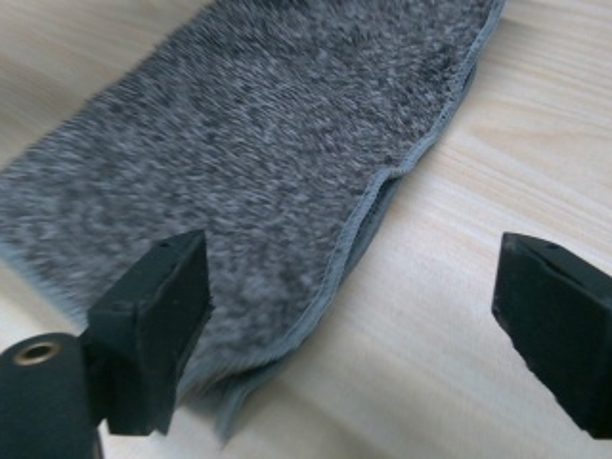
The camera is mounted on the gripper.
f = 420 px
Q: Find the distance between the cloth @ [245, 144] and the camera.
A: The cloth @ [245, 144] sits about 18.1 cm away.
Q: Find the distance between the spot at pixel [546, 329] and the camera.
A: The spot at pixel [546, 329] sits about 7.7 cm away.
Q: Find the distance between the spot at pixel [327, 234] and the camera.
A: The spot at pixel [327, 234] sits about 15.7 cm away.
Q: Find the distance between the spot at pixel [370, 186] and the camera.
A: The spot at pixel [370, 186] sits about 16.4 cm away.
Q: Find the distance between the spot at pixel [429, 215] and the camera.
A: The spot at pixel [429, 215] sits about 16.4 cm away.
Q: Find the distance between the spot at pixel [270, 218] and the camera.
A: The spot at pixel [270, 218] sits about 16.2 cm away.
